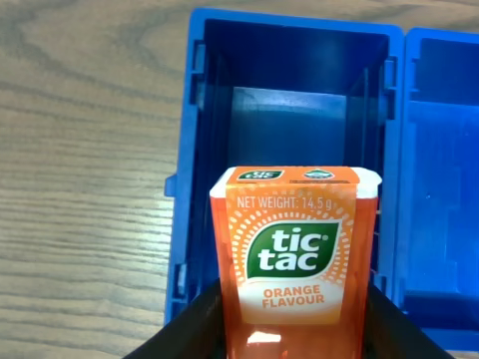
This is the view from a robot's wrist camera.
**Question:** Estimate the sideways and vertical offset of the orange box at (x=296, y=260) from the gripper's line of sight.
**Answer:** 0.3 centimetres right and 2.5 centimetres up

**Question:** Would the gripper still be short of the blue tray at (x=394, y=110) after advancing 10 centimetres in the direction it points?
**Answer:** no

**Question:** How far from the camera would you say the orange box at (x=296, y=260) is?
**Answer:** about 7.5 centimetres

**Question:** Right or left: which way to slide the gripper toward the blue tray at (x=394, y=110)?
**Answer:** right

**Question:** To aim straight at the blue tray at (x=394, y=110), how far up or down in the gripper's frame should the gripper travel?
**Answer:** 3.8 centimetres up

